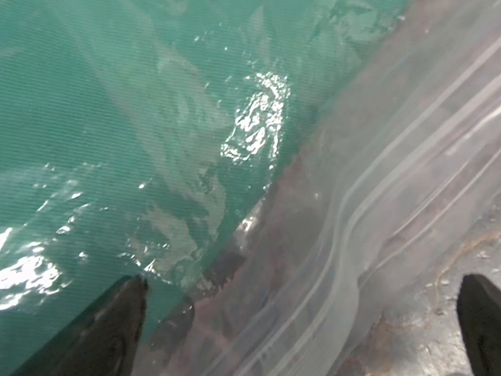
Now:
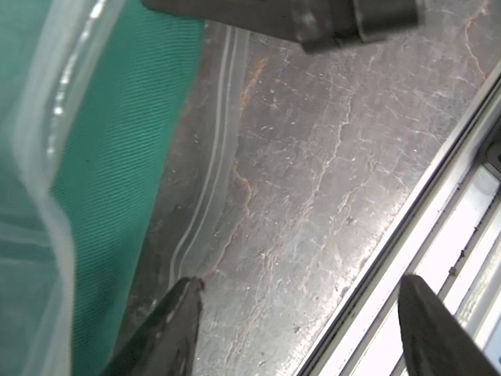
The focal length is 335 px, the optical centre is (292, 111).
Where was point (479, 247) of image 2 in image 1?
out of view
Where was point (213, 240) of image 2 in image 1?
[500, 198]
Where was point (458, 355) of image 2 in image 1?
on the gripper
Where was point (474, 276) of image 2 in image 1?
out of view
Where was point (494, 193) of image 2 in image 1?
out of view
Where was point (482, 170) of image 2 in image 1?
out of view
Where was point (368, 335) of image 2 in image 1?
out of view
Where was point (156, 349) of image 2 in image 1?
on the gripper
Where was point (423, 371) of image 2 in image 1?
on the gripper
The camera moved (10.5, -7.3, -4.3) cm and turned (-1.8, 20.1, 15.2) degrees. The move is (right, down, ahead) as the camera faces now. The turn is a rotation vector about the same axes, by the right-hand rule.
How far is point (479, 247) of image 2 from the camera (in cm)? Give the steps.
In image 1: out of view, so can't triangulate
Depth ≈ 27.4 cm
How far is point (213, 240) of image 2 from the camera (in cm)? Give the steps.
In image 1: (500, 198)
Lens distortion: small, but non-square pixels can throw off triangulation
Depth ≈ 24.3 cm
